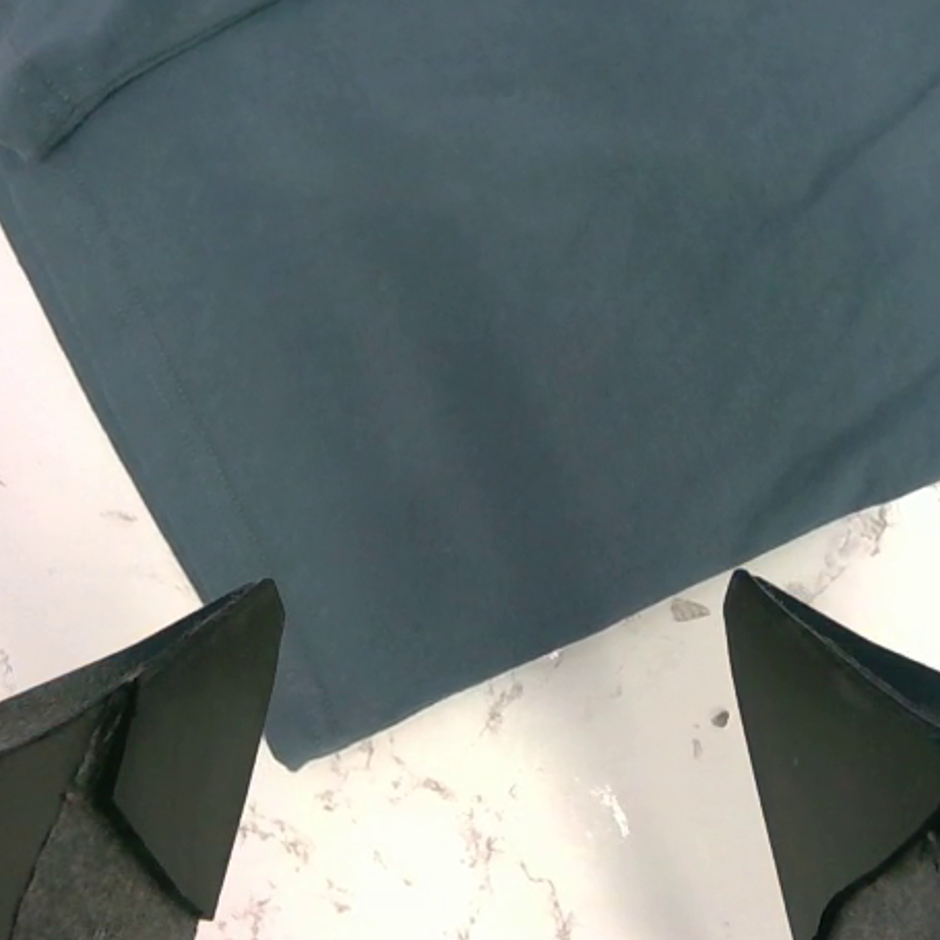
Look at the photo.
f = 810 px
Q: If the jaws kept going straight ahead, would they pass within 3cm of the cloth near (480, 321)? (Y/N)
A: Y
Q: What's the distance from my viewpoint to the cloth?
A: Roughly 23.1cm
